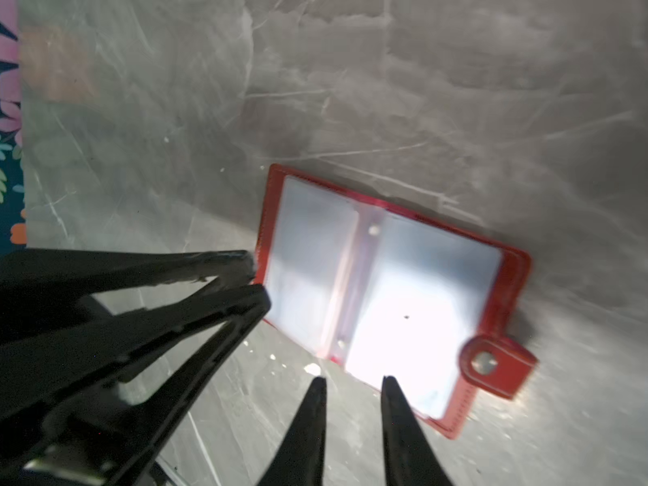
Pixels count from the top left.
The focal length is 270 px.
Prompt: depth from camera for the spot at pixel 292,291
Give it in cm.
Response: roughly 19.5 cm

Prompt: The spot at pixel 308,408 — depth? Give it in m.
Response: roughly 0.079 m

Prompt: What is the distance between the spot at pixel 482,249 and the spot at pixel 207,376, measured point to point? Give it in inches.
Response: roughly 5.3 in

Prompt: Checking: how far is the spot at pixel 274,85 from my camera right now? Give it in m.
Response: roughly 0.181 m

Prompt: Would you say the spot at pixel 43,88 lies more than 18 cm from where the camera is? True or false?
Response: true

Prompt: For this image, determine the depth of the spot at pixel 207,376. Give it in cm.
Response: roughly 10.8 cm

